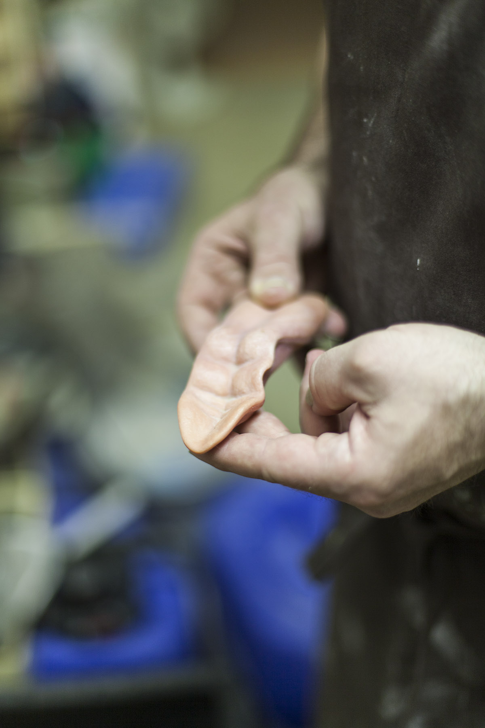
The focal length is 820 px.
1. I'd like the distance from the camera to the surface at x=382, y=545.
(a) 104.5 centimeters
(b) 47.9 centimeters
b
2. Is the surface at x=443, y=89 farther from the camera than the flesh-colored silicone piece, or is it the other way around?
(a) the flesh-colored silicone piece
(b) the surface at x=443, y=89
a
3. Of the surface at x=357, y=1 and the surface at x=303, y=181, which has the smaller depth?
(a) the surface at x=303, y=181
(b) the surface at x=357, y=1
b
